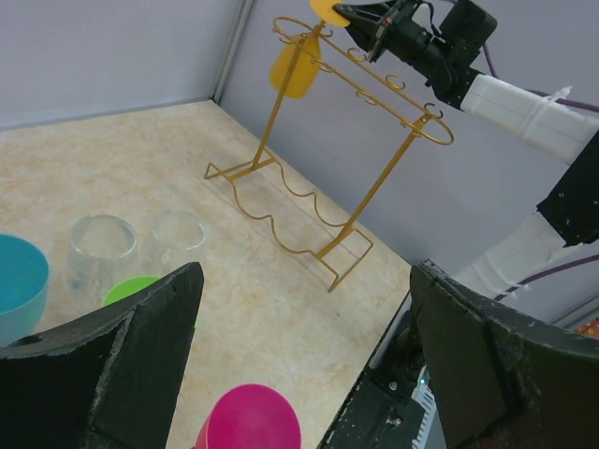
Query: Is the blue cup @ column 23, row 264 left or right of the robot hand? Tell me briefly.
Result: Should be left.
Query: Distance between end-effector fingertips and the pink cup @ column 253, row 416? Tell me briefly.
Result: Looks like 0.260 m.
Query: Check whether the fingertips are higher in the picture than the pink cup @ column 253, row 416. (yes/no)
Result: Yes.
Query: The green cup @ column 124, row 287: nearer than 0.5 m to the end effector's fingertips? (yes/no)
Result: Yes.
